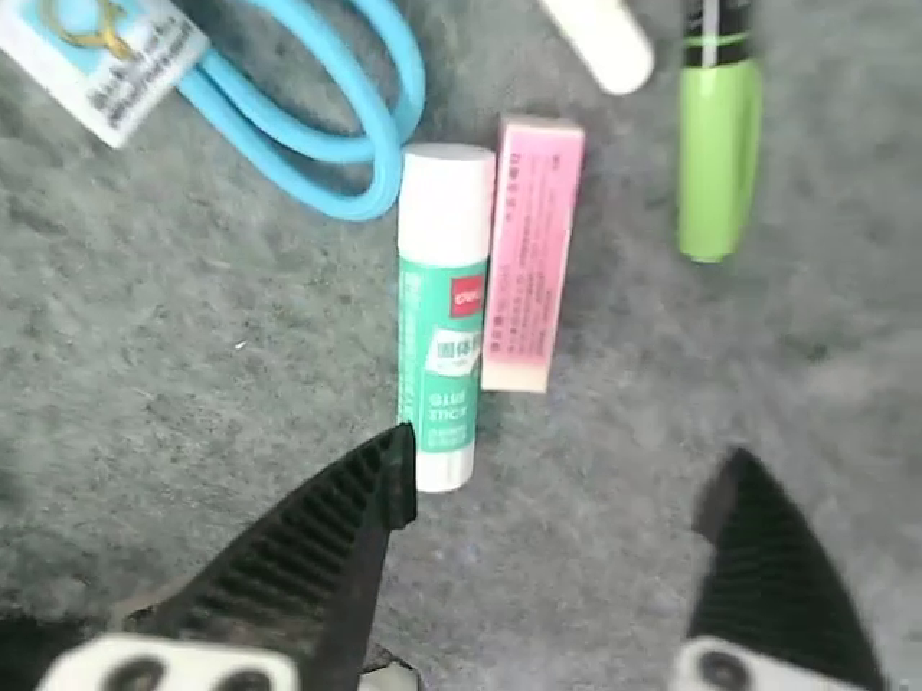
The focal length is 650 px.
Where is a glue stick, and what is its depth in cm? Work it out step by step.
Pixel: (442, 308)
Endpoints: (427, 491), (450, 145)
Size in the image = sqrt((450 - 427)^2 + (491 - 145)^2) = 347 px
Actual size ≈ 8.3 cm
Distance from the camera = focal length * actual size / size in the image = 650 * 8.3 / 347 = 15.5 cm
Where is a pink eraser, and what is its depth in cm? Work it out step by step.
Pixel: (532, 252)
Endpoints: (521, 390), (544, 118)
Size in the image = sqrt((544 - 521)^2 + (390 - 118)^2) = 273 px
Actual size ≈ 6.0 cm
Distance from the camera = focal length * actual size / size in the image = 650 * 6.0 / 273 = 14.3 cm
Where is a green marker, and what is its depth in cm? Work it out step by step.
Pixel: (719, 160)
Endpoints: (681, 130), (760, 132)
Size in the image = sqrt((760 - 681)^2 + (132 - 130)^2) = 79 px
Actual size ≈ 1.7 cm
Distance from the camera = focal length * actual size / size in the image = 650 * 1.7 / 79 = 14.0 cm
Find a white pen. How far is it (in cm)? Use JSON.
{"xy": [604, 35], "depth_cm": 12.6}
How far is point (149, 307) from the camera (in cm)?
16.4
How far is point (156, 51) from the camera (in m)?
0.121
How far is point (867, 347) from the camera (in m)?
0.159
